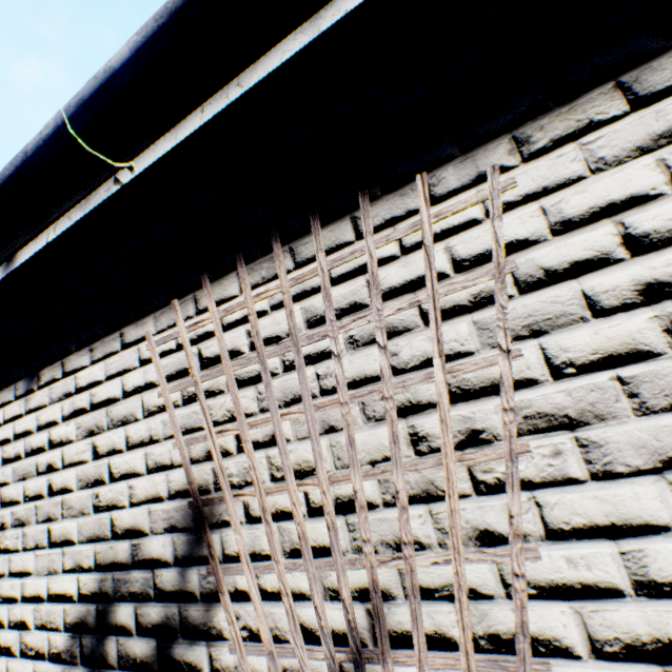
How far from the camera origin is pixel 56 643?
1.53 m

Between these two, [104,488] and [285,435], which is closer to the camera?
[285,435]

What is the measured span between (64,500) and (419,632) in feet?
5.72

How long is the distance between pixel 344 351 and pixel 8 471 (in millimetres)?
2209

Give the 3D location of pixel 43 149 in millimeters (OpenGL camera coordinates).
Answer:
(-1175, 751, -1354)

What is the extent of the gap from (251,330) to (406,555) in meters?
0.88

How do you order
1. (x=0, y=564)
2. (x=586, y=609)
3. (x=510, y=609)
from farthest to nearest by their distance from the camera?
(x=0, y=564)
(x=510, y=609)
(x=586, y=609)

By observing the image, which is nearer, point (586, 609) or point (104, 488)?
point (586, 609)

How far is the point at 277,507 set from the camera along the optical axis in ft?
3.69

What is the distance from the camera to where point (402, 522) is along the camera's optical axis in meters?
0.91

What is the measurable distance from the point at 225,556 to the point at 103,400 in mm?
980

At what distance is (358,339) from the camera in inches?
42.6

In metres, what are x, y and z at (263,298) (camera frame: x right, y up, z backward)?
(-0.27, 0.14, -1.26)

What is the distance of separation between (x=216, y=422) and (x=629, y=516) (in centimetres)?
124

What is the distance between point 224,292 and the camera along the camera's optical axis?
4.52 ft

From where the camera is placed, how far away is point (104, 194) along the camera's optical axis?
1607mm

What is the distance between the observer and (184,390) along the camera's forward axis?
4.59 feet

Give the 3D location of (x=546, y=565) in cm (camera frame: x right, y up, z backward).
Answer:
(49, -54, -79)

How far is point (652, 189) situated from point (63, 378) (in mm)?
2514

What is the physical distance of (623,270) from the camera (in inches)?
31.6

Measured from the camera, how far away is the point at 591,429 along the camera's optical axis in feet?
2.58

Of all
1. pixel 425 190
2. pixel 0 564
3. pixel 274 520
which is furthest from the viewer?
pixel 0 564

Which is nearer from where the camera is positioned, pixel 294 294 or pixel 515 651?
pixel 515 651
